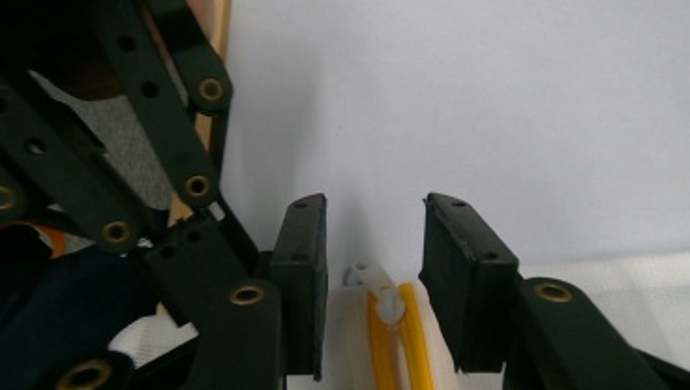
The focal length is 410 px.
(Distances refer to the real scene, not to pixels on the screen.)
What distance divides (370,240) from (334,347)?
3.6 centimetres

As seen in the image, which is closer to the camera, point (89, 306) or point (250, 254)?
point (250, 254)

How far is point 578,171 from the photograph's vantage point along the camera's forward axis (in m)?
0.147

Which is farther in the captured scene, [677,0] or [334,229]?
[677,0]

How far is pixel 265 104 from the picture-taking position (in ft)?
0.526

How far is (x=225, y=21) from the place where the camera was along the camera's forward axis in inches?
7.09

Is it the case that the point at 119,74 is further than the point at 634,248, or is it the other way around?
the point at 634,248

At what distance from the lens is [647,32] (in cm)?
17.9

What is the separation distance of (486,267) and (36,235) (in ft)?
1.024

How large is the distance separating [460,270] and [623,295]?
0.270 ft

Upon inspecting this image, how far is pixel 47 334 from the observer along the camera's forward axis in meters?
0.169

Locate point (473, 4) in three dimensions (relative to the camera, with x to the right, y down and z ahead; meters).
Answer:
(0.059, -0.087, 0.187)

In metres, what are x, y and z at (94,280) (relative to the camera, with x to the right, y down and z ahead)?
(-0.114, 0.039, 0.184)

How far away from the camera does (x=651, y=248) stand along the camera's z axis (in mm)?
134

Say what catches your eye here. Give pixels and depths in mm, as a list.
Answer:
- zipper (396,349): 114 mm

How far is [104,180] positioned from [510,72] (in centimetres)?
15.2

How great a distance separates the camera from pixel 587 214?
139 millimetres

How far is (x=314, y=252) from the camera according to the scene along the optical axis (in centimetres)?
7.0
